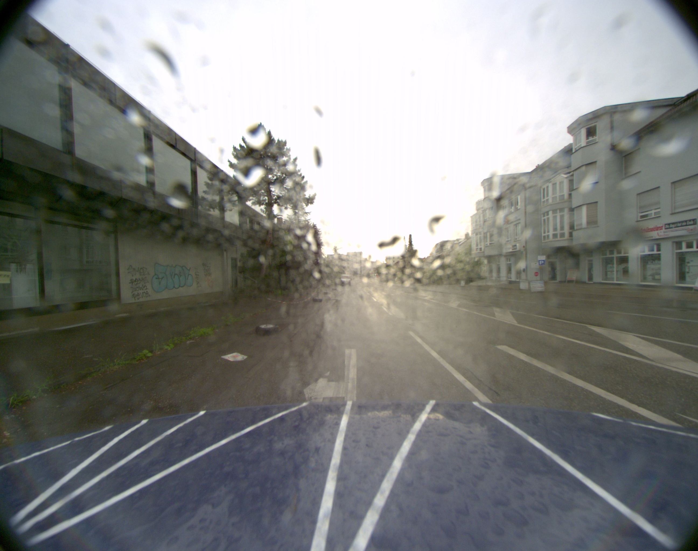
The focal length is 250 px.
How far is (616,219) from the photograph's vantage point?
648 inches

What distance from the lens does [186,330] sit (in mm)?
7428

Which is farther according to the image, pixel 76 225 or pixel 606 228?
pixel 606 228

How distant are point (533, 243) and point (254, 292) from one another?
78.1ft

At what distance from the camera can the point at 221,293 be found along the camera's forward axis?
15643mm

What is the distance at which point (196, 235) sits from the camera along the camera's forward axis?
11.7 m

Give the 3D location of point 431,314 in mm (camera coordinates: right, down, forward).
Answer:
(3427, 1520, 10342)

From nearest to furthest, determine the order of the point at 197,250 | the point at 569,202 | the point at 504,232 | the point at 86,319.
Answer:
the point at 86,319
the point at 197,250
the point at 569,202
the point at 504,232

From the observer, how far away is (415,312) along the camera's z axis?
1115 cm

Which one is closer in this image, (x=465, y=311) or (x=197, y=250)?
(x=465, y=311)

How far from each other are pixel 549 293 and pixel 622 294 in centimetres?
329

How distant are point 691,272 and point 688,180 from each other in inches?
188

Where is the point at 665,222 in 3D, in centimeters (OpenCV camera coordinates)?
(1770, -314, 1377)

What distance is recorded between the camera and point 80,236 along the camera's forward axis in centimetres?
911

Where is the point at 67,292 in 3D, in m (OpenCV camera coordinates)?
(-9.95, 0.48, 8.63)

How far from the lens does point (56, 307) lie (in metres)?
8.29

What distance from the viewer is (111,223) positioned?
26.9ft

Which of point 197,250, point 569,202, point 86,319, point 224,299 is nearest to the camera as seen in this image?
point 86,319

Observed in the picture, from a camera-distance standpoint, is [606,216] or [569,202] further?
[569,202]

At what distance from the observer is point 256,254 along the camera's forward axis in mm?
20203

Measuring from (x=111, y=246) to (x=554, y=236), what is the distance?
2762cm

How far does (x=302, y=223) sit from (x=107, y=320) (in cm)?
2590

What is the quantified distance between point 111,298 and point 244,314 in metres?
4.43
